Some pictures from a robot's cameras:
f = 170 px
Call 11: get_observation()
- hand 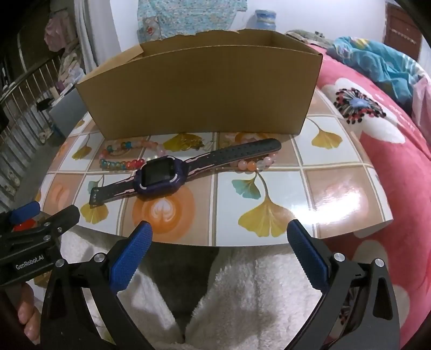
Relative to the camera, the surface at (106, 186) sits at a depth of 16 cm.
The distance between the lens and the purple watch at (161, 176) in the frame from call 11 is 16 cm.
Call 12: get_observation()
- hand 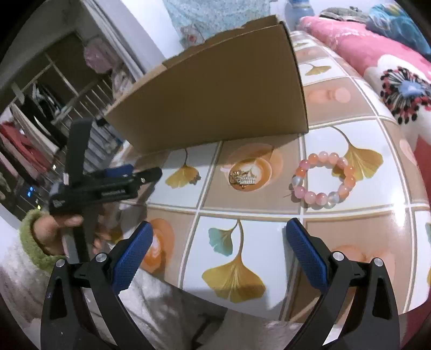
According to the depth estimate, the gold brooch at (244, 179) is 16 cm from the camera.
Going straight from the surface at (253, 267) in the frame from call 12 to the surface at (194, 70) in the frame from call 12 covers 17 cm.
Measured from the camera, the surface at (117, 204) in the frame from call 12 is 24 cm away.
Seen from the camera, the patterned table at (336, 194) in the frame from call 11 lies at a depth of 15 cm.
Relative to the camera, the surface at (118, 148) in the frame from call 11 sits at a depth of 21 cm.
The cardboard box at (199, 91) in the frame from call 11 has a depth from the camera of 16 cm.
